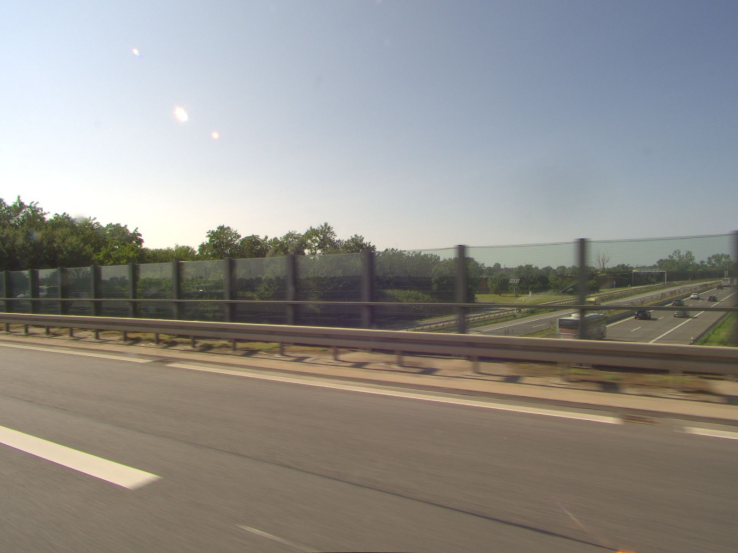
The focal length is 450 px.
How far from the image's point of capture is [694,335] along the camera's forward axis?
6749mm

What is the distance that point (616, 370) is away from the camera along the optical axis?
7171 mm

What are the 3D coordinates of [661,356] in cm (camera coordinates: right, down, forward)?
(366, 97, 574)

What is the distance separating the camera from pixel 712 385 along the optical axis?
623cm

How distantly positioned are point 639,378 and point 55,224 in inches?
2814

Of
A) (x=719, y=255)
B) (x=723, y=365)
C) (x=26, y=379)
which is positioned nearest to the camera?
(x=723, y=365)

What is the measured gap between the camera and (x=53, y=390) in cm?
669

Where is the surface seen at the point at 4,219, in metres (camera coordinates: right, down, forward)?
(-46.78, -7.00, 57.22)

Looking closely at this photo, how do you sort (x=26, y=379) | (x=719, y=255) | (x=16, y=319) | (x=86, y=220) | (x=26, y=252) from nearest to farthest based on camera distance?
(x=719, y=255) < (x=26, y=379) < (x=16, y=319) < (x=26, y=252) < (x=86, y=220)

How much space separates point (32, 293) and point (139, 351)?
30.1 ft

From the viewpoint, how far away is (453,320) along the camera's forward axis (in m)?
8.47

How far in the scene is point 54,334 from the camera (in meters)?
13.5

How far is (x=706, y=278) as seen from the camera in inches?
261

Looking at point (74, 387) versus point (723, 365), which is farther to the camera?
point (74, 387)

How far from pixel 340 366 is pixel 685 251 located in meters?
5.67

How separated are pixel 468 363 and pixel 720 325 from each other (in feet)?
11.9

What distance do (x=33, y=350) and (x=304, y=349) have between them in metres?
7.13

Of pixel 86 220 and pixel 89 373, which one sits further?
pixel 86 220

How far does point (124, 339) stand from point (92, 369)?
11.8 feet

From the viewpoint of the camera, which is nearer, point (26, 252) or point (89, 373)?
point (89, 373)

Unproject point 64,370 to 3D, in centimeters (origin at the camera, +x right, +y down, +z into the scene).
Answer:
(-572, 170, 834)

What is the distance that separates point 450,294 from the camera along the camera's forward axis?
852 cm

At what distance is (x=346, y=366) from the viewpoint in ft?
26.8
